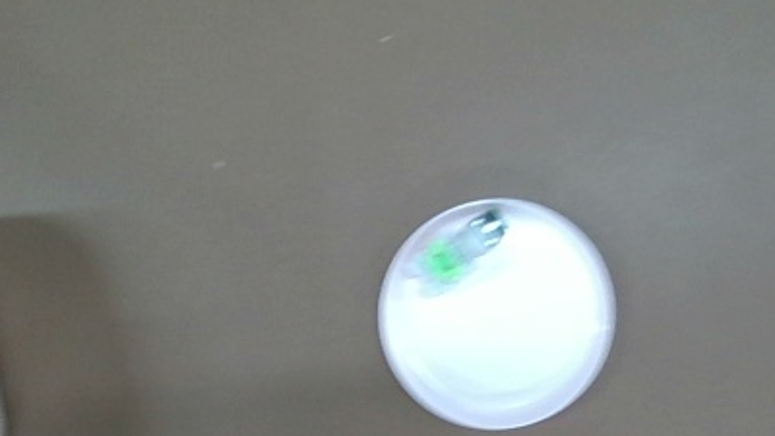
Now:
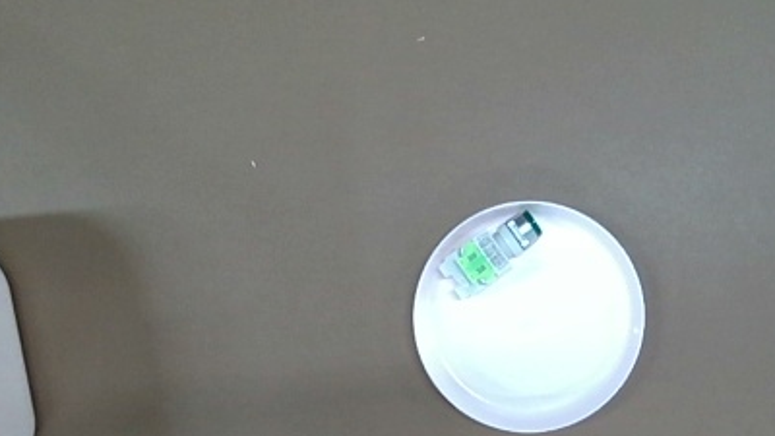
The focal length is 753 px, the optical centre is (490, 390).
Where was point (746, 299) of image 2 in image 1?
[711, 294]
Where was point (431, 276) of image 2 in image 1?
[396, 275]
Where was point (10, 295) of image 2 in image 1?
out of view
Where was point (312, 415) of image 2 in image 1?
[283, 415]
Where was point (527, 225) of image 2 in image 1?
[494, 223]
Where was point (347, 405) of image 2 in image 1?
[318, 405]
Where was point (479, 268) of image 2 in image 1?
[446, 266]
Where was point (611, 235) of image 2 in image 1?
[577, 233]
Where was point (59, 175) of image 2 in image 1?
[21, 177]
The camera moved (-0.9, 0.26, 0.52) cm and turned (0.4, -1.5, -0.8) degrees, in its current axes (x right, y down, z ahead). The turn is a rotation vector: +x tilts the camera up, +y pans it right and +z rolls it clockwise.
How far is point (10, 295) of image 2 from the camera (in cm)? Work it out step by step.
In image 1: out of view, so can't triangulate
Depth ≈ 62.3 cm
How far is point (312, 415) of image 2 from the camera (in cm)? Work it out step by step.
In image 1: (283, 415)
Lens distortion: small
Corrected for the turn = (283, 415) rotated by (-0.4, 1.5, 0.8) degrees = (304, 417)
Shift in x = 304 − 312 = -8 px, too small to triangulate
Depth ≈ 63.6 cm
